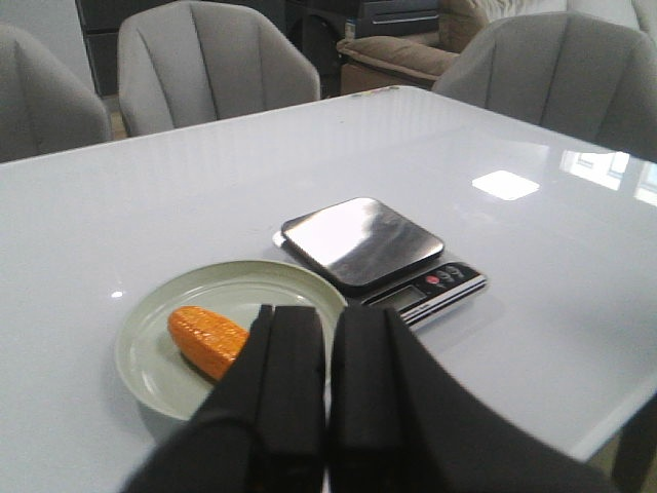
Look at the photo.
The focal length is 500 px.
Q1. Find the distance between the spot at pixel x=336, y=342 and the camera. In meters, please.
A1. 0.105 m

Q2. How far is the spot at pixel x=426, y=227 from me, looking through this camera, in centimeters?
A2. 63.5 cm

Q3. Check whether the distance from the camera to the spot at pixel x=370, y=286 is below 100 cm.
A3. Yep

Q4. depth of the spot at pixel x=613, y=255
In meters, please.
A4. 0.591 m

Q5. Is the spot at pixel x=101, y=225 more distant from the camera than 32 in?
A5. Nope

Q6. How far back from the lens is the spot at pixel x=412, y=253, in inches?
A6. 20.4 in

